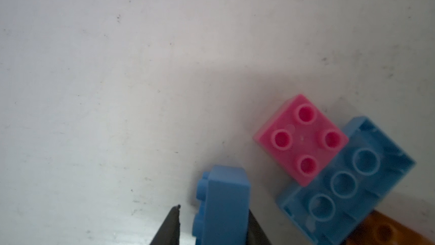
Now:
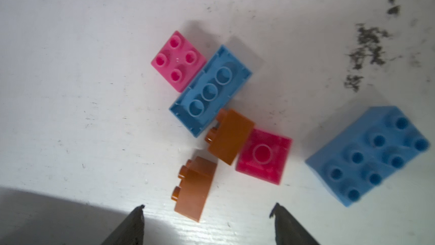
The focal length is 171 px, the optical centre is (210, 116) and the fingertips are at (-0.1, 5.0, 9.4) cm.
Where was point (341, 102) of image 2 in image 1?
out of view
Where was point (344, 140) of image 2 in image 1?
out of view
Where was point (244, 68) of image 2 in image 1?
[402, 154]
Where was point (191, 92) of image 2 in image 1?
[315, 182]
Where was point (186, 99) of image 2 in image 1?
[308, 193]
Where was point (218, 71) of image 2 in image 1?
[358, 154]
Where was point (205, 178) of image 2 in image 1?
out of view
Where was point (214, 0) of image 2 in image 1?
[333, 50]
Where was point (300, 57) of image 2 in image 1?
out of view
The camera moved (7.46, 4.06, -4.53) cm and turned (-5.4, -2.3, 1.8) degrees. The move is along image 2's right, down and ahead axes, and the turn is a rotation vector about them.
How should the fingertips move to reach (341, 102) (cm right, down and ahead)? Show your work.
In image 1: out of view, so can't triangulate
Depth: about 13.1 cm
Right of the camera = (x - centre x) * depth / focal length = (341 - 210) * 13.1 / 171 = 10.0 cm
Down from the camera = (y - centre y) * depth / focal length = (102 - 116) * 13.1 / 171 = -1.1 cm
From the fingertips = (right, down, depth) - fingertips = (10.0, -1.1, 13.1) - (-0.1, 5.0, 9.4) = (10.1, -6.1, 3.7) cm
Is that point where the fingertips would close? no
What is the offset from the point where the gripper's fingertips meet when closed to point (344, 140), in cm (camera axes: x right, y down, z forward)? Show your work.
In image 1: out of view, so can't triangulate
Depth: about 11.9 cm
Right of the camera: about 9.4 cm
Down from the camera: about 1.5 cm
From the fingertips = (right, down, depth) - fingertips = (9.4, 1.5, 11.9) - (-0.1, 5.0, 9.4) = (9.5, -3.5, 2.5) cm
Is that point where the fingertips would close? no
